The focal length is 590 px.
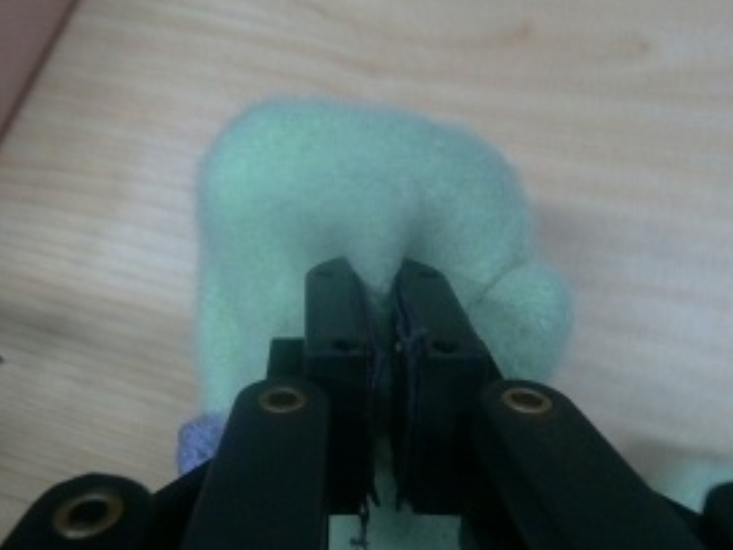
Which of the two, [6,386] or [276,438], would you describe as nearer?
[276,438]

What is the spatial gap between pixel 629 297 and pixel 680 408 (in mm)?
35

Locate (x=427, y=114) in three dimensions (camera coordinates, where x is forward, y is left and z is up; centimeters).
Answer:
(22.2, -2.2, 6.0)

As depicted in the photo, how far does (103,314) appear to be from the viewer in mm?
203

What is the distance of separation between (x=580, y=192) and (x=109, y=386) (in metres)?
0.173

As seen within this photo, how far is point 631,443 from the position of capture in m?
0.175

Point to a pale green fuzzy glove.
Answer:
(362,190)

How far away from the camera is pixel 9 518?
0.588 ft

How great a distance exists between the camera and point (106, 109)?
23.7 centimetres

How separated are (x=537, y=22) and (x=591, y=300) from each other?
0.114m

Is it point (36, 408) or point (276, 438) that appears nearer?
point (276, 438)

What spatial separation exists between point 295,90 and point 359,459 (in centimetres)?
18.5

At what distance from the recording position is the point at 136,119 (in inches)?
9.18

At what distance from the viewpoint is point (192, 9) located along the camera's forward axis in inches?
9.95

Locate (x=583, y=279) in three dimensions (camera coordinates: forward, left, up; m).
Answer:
(0.194, -0.069, -0.001)

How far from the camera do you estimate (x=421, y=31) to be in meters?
0.237

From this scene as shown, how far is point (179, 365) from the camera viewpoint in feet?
0.636

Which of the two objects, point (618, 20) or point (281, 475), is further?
point (618, 20)
